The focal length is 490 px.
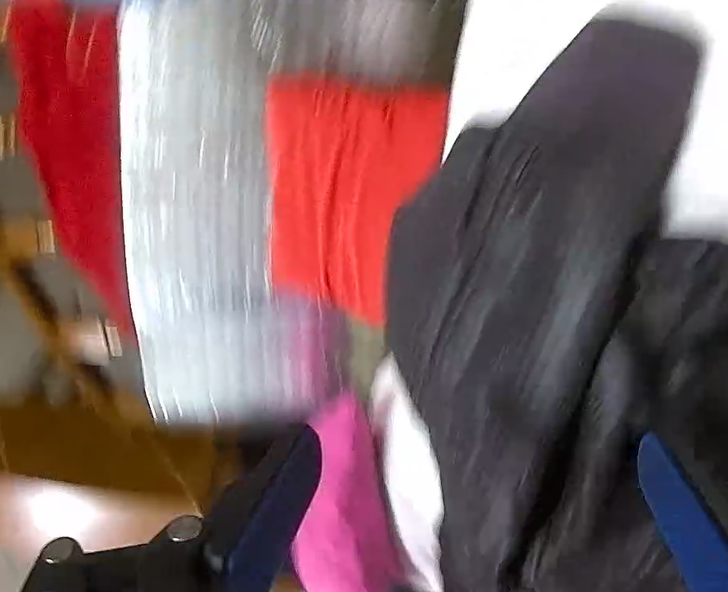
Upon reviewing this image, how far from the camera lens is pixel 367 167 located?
2.389ft

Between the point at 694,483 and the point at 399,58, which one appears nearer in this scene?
the point at 694,483

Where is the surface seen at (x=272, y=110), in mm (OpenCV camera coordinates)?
(-173, -324, 816)

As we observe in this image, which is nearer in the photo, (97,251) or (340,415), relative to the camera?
(340,415)

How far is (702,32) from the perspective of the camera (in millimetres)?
143

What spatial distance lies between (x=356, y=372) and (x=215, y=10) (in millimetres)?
832

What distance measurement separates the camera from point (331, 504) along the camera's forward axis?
2.080 ft

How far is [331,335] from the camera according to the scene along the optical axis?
1.093 meters

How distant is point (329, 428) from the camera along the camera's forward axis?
656 millimetres

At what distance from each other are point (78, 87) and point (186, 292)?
0.490 metres

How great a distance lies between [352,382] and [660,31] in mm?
1056

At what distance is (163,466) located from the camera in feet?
3.658

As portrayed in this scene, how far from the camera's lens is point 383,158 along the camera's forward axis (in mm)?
708

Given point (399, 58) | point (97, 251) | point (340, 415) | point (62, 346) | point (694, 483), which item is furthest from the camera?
point (62, 346)

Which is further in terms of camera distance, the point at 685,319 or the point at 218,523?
the point at 685,319

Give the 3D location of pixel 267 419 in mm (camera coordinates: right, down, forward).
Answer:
(-245, 299, 1167)

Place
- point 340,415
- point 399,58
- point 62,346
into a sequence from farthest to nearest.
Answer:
point 62,346 > point 399,58 > point 340,415

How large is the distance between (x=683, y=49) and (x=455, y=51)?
2.478ft

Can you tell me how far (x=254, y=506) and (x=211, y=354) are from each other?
3.424 feet

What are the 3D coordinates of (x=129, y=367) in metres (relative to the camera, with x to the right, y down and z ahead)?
(-0.645, 0.187, 1.209)

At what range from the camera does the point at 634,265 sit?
163 mm

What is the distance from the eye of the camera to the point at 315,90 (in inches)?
30.51
